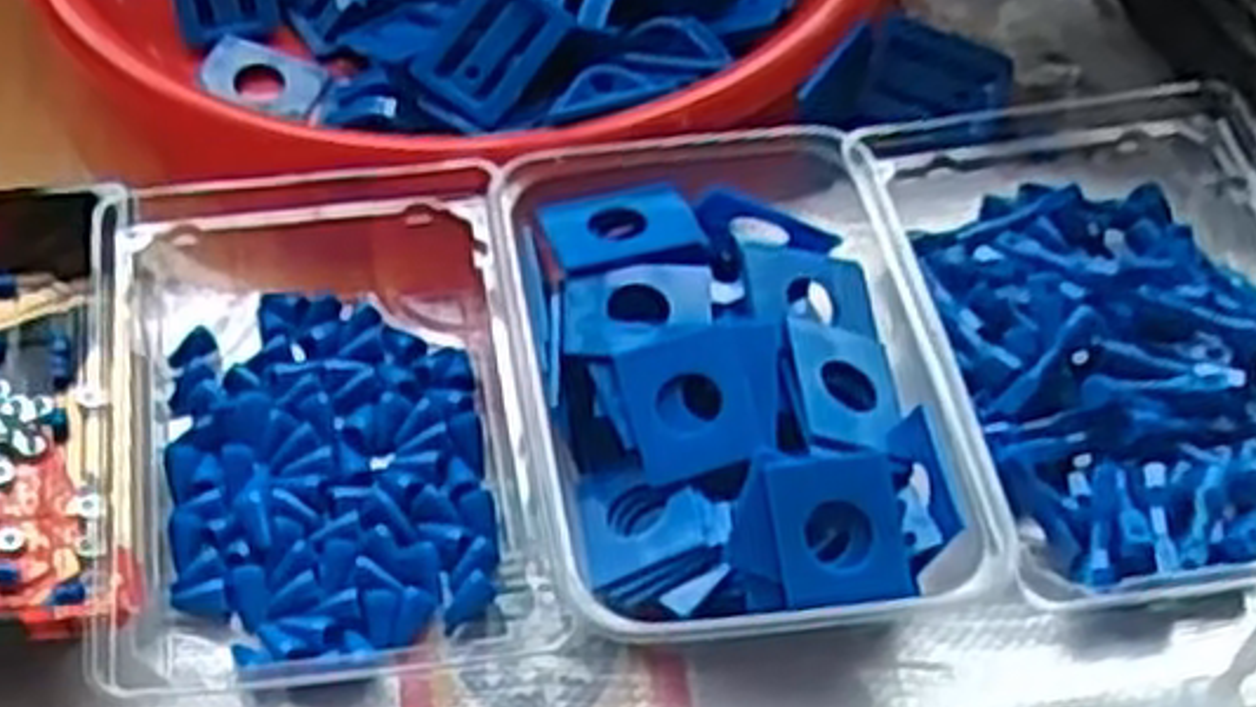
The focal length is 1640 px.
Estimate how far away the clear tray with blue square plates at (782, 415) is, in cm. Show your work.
Opposite edges: (697, 138), (792, 630)
Physical span ~ 13.8 cm
Apparent span = sqrt((792 - 697)**2 + (630 - 138)**2) = 501 px
Distance from the camera = focal length * physical span / apparent span = 1640 * 13.8 / 501 = 45.2 cm
